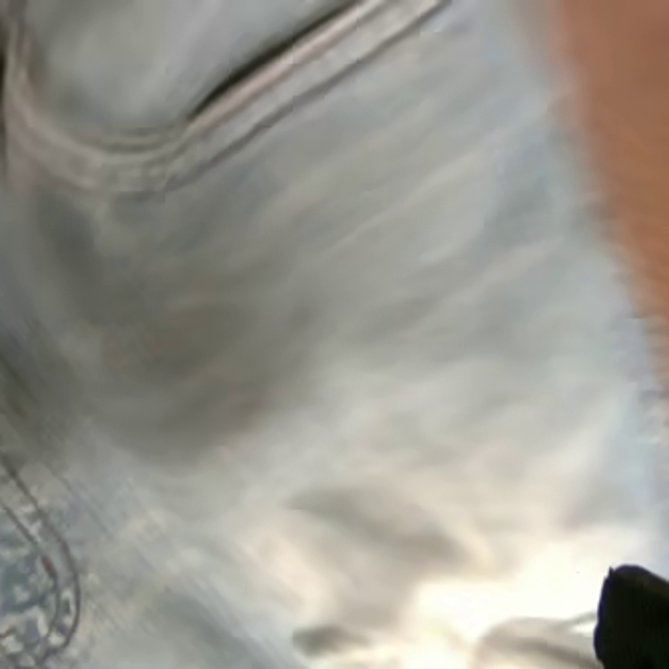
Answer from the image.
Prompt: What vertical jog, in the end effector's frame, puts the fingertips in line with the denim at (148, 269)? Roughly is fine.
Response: Up: 2 cm.

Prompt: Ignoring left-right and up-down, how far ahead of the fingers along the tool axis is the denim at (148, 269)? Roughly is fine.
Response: Approx. 8 cm.

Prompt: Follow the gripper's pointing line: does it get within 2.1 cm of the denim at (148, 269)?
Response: No.

